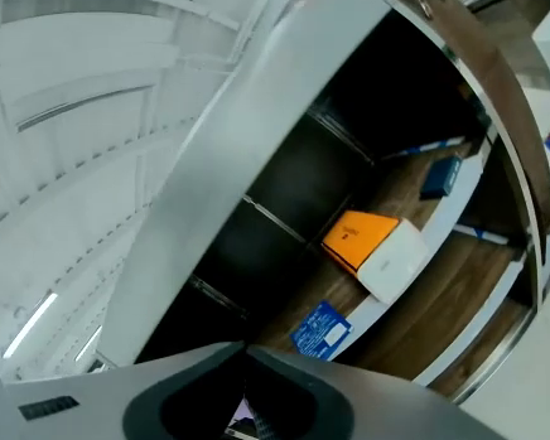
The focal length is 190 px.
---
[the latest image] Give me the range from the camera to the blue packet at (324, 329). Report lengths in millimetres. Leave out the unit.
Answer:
278
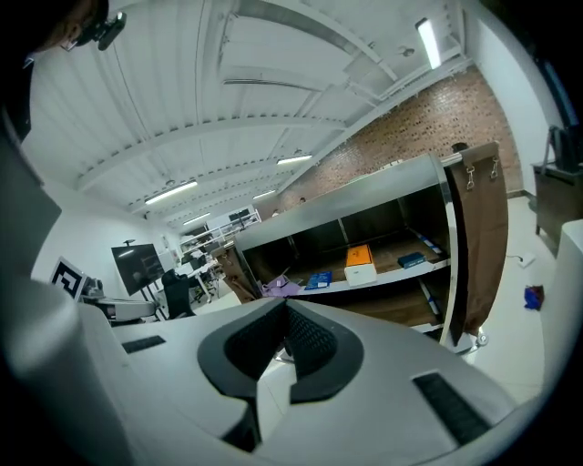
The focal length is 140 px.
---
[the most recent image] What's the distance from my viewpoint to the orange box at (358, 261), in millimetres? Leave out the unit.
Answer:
400
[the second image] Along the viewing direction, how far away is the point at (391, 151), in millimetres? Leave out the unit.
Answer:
2424
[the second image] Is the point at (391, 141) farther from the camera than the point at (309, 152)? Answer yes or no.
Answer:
no
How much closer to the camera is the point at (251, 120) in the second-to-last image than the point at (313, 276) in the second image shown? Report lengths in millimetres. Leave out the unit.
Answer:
403
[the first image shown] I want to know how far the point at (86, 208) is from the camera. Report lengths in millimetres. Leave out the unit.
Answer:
1824
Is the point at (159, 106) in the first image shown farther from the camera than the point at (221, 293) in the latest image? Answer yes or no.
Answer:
no
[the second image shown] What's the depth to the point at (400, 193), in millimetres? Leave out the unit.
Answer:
278
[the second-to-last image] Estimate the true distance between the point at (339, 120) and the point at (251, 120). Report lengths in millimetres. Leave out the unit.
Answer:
515
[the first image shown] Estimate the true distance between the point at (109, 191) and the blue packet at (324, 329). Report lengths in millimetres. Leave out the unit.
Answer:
3109
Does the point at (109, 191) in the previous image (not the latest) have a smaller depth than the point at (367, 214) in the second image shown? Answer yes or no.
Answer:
no
